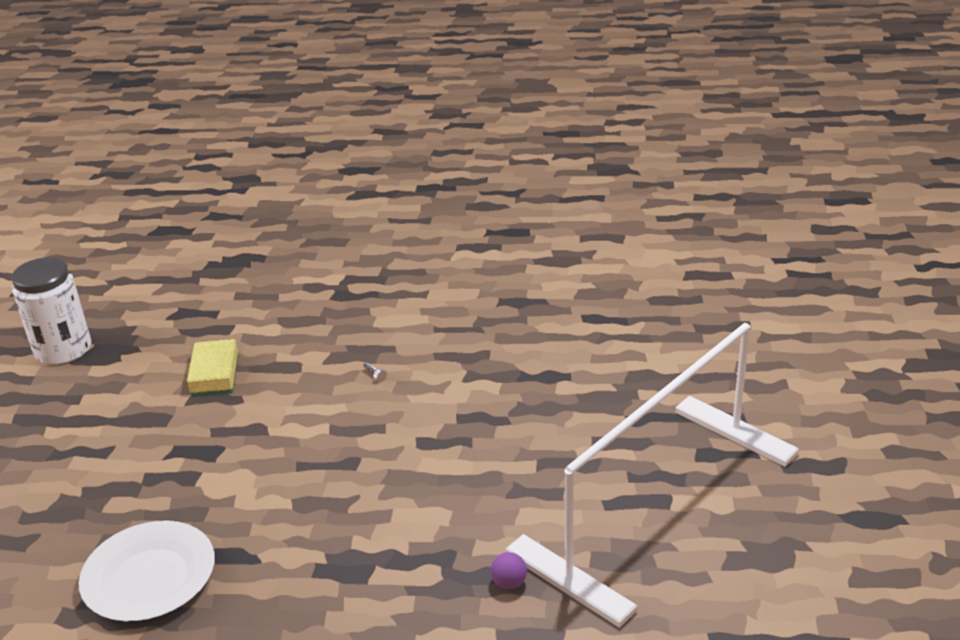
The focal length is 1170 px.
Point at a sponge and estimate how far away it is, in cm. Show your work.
Position in the image: (213, 368)
Opposite edges: (189, 370), (236, 366)
Span in pixels = √((236 − 189)² + (370 − 366)²) = 47 px
Real span ≈ 6.3 cm
Distance = focal length × real span ÷ span in pixels = 1170 × 6.3 ÷ 47 = 156.8 cm
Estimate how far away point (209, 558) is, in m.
1.315
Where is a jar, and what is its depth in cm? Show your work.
Position in the image: (50, 310)
Opposite edges: (34, 259), (67, 361)
Span in pixels = √((67 − 34)² + (361 − 259)²) = 107 px
Real span ≈ 15.0 cm
Distance = focal length × real span ÷ span in pixels = 1170 × 15.0 ÷ 107 = 164.0 cm
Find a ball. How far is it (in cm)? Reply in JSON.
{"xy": [508, 570], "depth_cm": 125.5}
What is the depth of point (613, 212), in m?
1.937
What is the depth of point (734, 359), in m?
1.596
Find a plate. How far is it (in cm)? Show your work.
Position in the image: (146, 570)
Opposite edges: (80, 592), (212, 548)
Span in pixels = √((212 − 80)² + (592 − 548)²) = 139 px
Real span ≈ 14.7 cm
Distance = focal length × real span ÷ span in pixels = 1170 × 14.7 ÷ 139 = 123.7 cm
